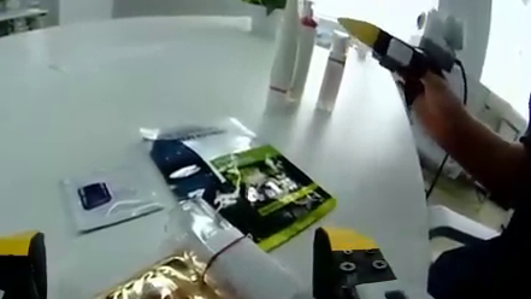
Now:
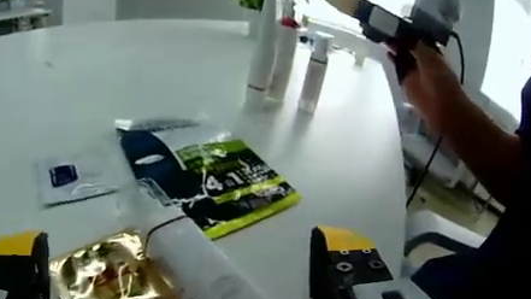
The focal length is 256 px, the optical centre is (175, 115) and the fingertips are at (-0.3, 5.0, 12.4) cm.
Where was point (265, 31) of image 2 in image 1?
[287, 34]
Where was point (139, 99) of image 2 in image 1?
[156, 104]
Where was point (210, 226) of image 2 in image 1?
[257, 240]
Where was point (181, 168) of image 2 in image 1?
[219, 180]
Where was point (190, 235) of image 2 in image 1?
[253, 256]
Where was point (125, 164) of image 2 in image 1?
[160, 179]
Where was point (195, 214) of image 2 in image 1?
[242, 228]
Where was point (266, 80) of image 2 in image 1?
[288, 82]
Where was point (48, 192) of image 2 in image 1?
[81, 216]
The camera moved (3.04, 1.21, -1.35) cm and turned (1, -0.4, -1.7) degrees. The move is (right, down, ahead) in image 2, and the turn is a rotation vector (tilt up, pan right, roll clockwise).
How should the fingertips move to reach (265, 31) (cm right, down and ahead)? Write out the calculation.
Match in image 1: (287, 34)
Lens distortion: too large to triangulate
Depth ≈ 29.8 cm
Right of the camera ≈ 11.4 cm
Down from the camera ≈ -10.5 cm
From the fingertips = (right, down, depth) − fingertips = (11.4, -10.5, 29.8) − (-0.3, 5.0, 12.4) = (11.7, -15.5, 17.4) cm
Between the fingers? no
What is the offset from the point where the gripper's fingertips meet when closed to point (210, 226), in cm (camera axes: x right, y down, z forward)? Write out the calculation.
Match in image 1: (257, 240)
Lens distortion: too large to triangulate
Depth ≈ 16.2 cm
Right of the camera ≈ 2.4 cm
Down from the camera ≈ 7.6 cm
From the fingertips = (right, down, depth) − fingertips = (2.4, 7.6, 16.2) − (-0.3, 5.0, 12.4) = (2.7, 2.6, 3.8) cm
Between the fingers? no
